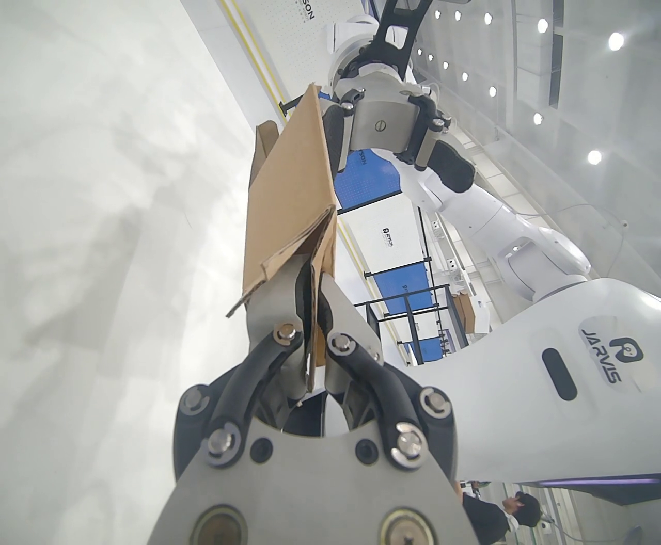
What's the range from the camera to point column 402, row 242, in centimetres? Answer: The distance from the camera to point column 402, row 242 is 374.5 cm.
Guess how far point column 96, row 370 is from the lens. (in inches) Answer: From the viewpoint of this photo, point column 96, row 370 is 7.2 in away.
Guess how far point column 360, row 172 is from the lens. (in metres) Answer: Measured from the camera, point column 360, row 172 is 3.140 m away.
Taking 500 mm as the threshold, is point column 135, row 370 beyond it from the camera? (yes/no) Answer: no
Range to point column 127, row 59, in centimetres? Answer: Measured from the camera, point column 127, row 59 is 26.8 cm away.
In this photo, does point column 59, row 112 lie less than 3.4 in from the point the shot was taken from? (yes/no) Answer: no
